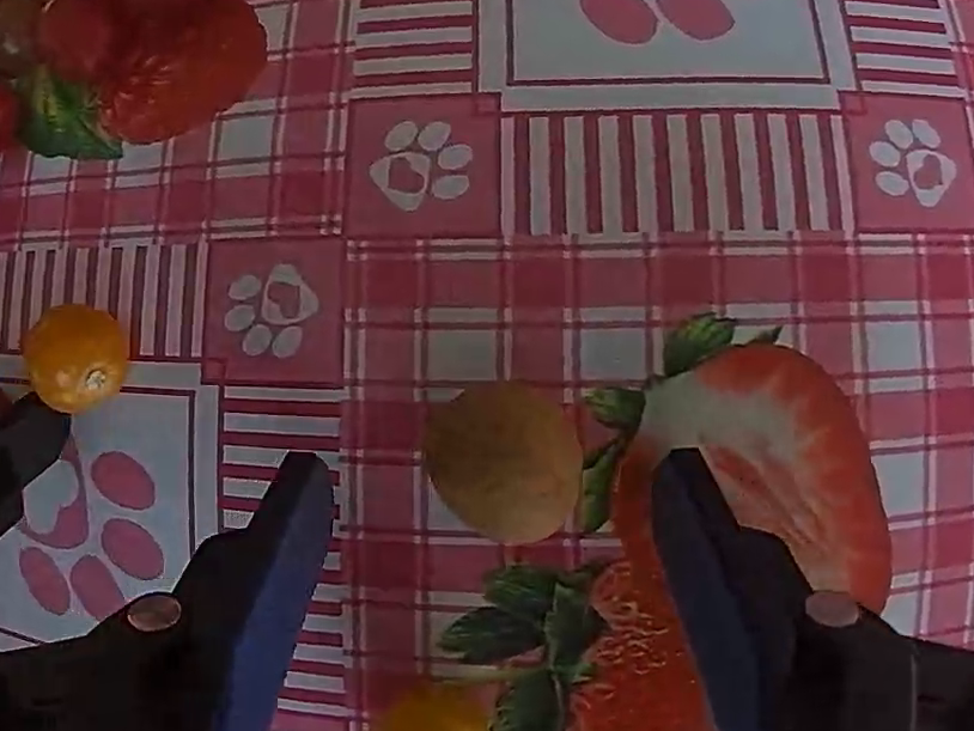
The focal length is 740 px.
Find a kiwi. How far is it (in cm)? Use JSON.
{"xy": [505, 462], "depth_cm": 11.0}
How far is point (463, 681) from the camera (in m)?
0.121
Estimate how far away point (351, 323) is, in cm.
13.5
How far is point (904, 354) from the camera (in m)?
0.122
